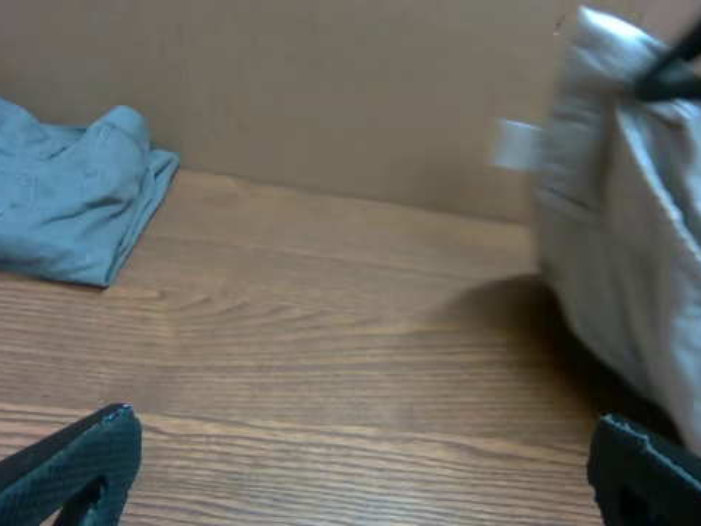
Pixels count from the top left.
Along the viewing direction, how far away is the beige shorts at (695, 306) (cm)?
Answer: ~24.2cm
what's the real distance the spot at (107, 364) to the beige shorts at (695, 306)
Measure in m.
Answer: ~0.351m
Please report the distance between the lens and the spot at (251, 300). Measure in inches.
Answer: ~15.8in
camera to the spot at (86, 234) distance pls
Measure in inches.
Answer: ~14.9in
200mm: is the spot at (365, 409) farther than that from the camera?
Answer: yes
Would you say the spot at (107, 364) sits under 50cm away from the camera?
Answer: yes
